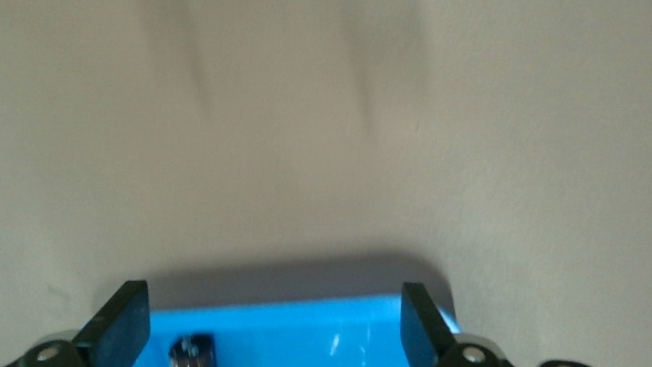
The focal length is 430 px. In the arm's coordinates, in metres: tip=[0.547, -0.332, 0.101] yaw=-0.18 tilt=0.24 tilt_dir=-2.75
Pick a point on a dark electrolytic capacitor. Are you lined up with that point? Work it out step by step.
Dark electrolytic capacitor: at (193, 366)
Where the gripper would land: (319, 207)
Gap right in the picture ≈ -0.084 m
Gap up in the picture ≈ -0.112 m
Picture right, in the arm's axes = (cos(yaw), sin(yaw)) = (cos(-0.18), sin(-0.18)) = (0.984, -0.179)
Picture up, in the arm's axes = (-sin(yaw), cos(yaw)) = (0.179, 0.984)
Move = gap right × picture right + gap up × picture up = -0.084 × (0.984, -0.179) + (-0.112) × (0.179, 0.984) = (-0.103, -0.095) m
Target = tip + move = (0.547, -0.332) + (-0.103, -0.095) = (0.444, -0.427) m
Length of the move = √((-0.103)² + (-0.095)²) = 0.140 m
Lined up (within 0.02 m)? 0.140 ≥ 0.02, so no
